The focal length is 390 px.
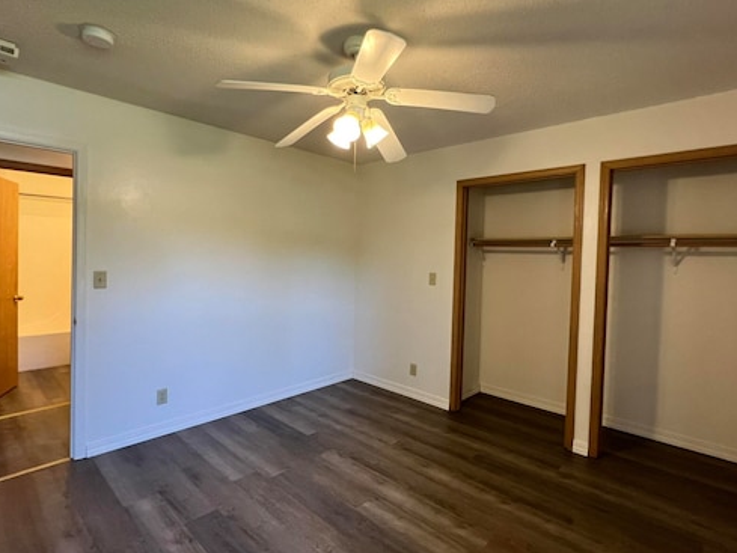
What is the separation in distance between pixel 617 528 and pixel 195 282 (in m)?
3.09

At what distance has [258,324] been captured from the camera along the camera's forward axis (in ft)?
11.4

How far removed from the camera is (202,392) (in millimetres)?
3133

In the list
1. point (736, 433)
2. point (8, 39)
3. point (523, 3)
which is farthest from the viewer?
point (736, 433)

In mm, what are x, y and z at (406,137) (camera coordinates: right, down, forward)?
(313, -1181, 3264)

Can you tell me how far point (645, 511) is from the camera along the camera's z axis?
2272 mm

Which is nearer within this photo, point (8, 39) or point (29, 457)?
point (8, 39)

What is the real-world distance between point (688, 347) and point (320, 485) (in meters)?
2.78

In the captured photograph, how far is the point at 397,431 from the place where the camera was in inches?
123

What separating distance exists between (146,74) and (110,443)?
2417mm

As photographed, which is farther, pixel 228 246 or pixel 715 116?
pixel 228 246

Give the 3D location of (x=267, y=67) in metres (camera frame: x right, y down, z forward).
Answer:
(-0.54, -1.11, 1.99)

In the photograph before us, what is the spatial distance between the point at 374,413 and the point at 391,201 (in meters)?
2.05

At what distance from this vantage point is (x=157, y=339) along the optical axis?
9.32 ft

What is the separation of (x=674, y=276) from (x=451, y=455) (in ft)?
6.94

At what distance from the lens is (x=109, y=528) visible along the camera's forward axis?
1.93 meters

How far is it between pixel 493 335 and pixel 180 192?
3.15 metres

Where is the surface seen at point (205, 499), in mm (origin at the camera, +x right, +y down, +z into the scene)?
(-925, 1257, 2199)

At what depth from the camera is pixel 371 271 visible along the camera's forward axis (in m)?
4.15

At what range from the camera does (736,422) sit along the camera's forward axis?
2803 mm

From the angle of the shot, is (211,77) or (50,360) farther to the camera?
(50,360)

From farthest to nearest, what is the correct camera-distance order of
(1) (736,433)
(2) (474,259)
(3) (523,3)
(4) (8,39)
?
1. (2) (474,259)
2. (1) (736,433)
3. (4) (8,39)
4. (3) (523,3)

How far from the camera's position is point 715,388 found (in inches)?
112
